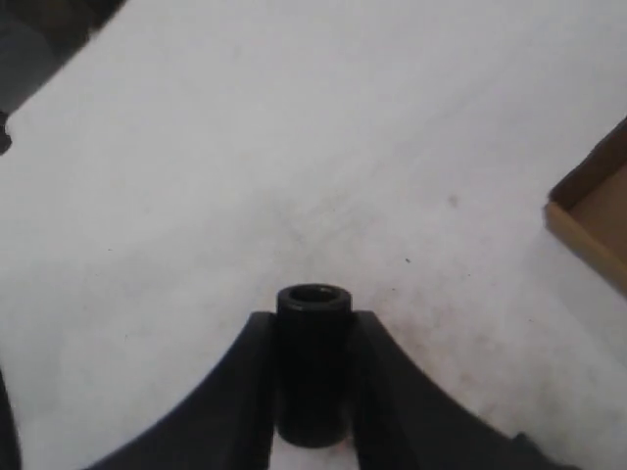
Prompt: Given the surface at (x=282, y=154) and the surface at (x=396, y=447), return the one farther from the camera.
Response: The surface at (x=282, y=154).

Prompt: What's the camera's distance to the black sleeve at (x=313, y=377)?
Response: 10.4 cm.

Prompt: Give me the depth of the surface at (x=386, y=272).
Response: 37.3 cm.

